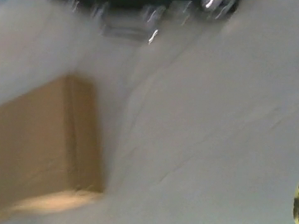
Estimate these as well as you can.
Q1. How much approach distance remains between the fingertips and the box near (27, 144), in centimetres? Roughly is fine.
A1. 29 centimetres

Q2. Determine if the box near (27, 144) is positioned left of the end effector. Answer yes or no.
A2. yes

